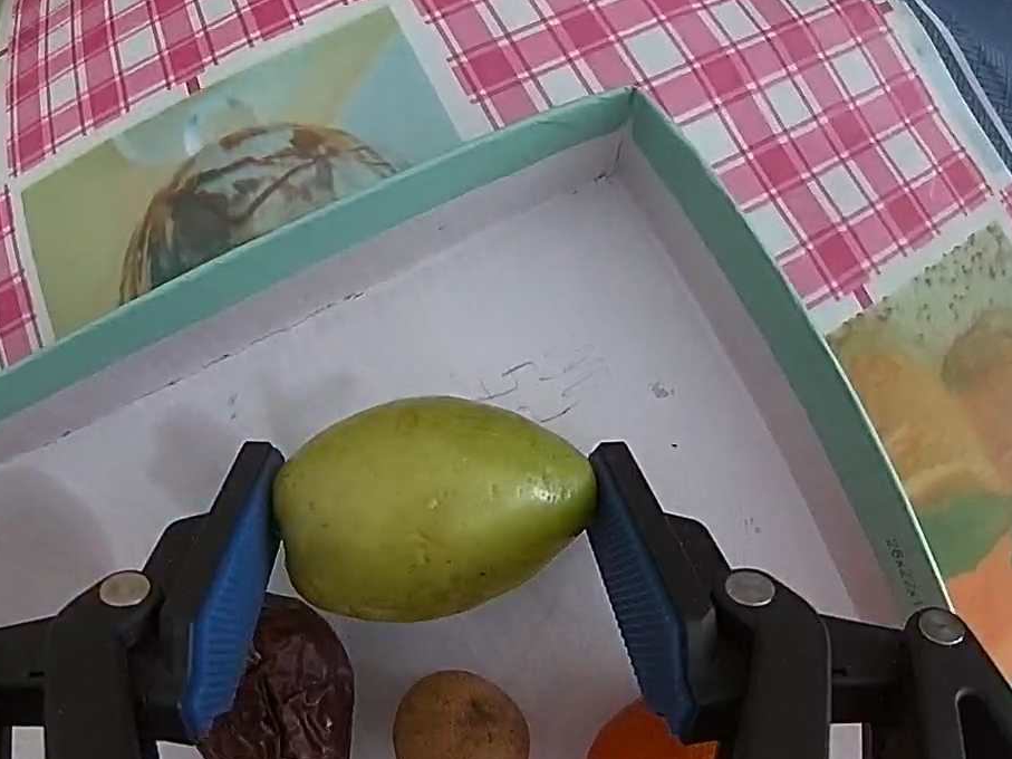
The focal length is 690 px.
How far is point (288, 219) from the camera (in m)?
0.150
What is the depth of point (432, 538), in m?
0.093
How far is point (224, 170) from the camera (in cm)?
15.4
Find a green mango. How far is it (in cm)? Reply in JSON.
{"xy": [422, 505], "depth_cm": 9.4}
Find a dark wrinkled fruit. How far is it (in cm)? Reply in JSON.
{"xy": [279, 747], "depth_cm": 8.9}
